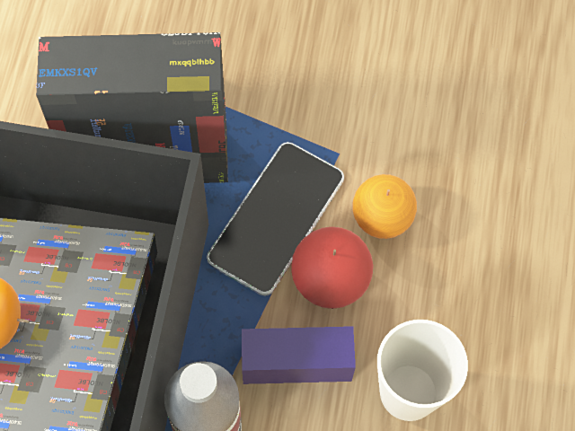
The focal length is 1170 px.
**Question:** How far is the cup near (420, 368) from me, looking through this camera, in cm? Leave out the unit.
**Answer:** 115

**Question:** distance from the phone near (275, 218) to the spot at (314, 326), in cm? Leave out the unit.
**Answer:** 12

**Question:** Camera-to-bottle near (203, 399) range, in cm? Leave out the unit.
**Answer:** 95

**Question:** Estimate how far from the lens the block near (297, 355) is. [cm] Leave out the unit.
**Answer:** 111

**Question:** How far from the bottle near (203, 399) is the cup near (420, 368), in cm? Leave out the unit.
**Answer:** 28

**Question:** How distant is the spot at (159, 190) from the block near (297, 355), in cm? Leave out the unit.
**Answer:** 21

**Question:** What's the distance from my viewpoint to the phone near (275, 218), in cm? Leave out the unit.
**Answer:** 121

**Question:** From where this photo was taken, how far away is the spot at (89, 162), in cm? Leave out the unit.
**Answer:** 110

